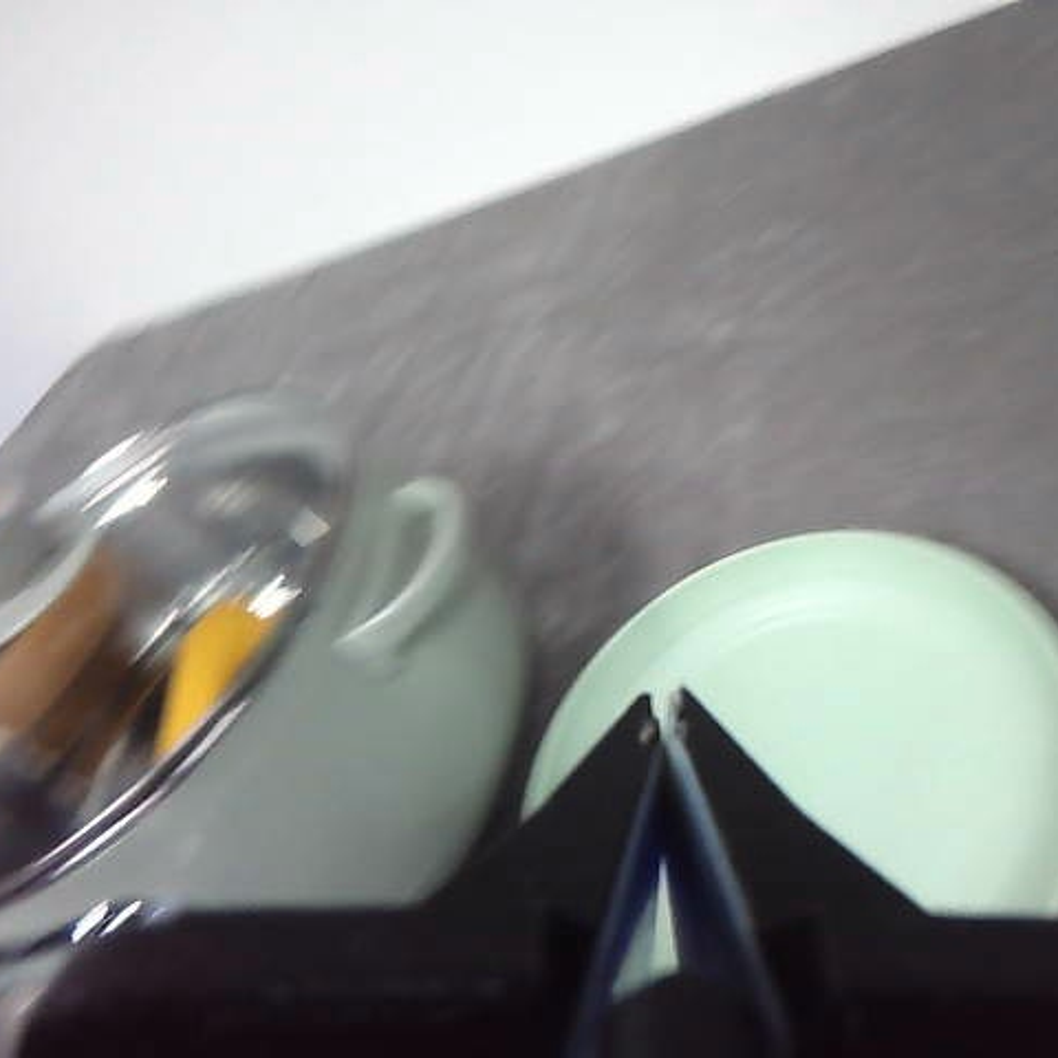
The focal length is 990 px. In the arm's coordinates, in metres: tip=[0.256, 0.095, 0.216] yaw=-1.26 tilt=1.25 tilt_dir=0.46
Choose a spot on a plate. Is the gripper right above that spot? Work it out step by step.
Plate: pixel (891, 706)
Where the gripper would land: below the image
Gap right in the image ≈ 0.004 m
Gap up in the image ≈ 0.141 m
Image right, in the arm's axes = (cos(yaw), sin(yaw)) = (cos(-1.26), sin(-1.26)) = (0.306, -0.952)
Image up, in the arm's axes = (-sin(yaw), cos(yaw)) = (0.952, 0.306)
Move = gap right × image right + gap up × image up = 0.004 × (0.306, -0.952) + 0.141 × (0.952, 0.306) = (0.135, 0.039) m
Target = tip + move = (0.256, 0.095) + (0.135, 0.039) = (0.391, 0.134) m
Distance to move = √(0.135² + 0.039²) = 0.141 m
Lined up (within 0.02 m)? 0.141 ≥ 0.02, so no
